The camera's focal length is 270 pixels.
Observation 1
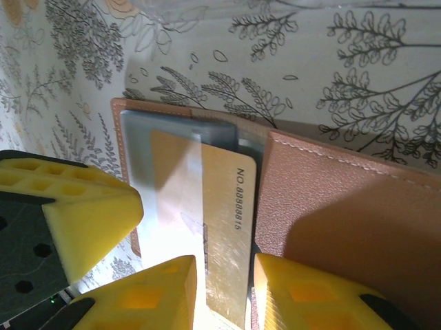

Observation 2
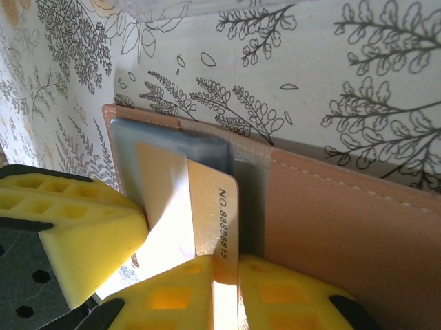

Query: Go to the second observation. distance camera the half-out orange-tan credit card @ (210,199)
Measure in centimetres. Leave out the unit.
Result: 8
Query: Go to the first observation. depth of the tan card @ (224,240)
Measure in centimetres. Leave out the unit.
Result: 10
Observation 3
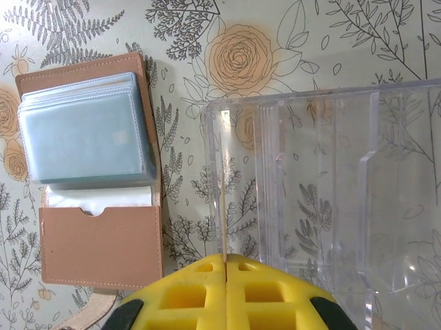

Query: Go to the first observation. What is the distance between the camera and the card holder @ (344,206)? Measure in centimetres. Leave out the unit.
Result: 7
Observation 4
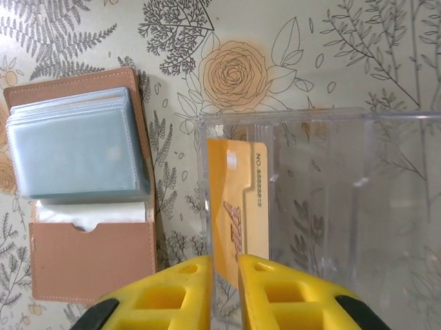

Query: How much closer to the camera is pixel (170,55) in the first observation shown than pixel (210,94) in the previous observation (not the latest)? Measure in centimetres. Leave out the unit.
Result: 5
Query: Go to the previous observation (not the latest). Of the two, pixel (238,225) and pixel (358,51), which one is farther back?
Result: pixel (238,225)
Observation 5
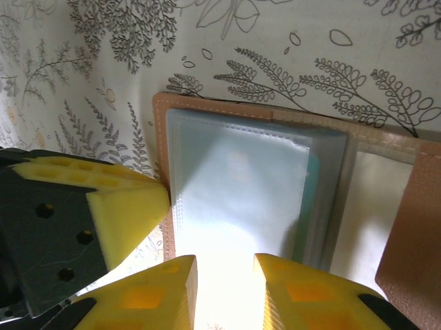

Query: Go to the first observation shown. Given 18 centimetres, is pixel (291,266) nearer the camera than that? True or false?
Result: True.
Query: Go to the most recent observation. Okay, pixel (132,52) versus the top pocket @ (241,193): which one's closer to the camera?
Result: top pocket @ (241,193)
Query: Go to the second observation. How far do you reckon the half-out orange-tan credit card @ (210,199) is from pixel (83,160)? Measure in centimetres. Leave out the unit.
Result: 15
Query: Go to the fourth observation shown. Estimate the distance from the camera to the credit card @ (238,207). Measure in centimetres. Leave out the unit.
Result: 14
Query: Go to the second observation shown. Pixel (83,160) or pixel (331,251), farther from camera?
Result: pixel (83,160)
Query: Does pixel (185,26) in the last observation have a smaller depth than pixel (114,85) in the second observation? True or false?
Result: True.
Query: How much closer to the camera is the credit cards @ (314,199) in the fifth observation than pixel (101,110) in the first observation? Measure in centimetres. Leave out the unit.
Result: 9
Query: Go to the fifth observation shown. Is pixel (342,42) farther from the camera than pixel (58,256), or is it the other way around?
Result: pixel (58,256)
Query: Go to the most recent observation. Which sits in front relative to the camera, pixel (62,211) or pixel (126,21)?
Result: pixel (62,211)
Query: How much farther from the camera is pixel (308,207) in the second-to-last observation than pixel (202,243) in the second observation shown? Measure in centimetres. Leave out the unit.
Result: 7
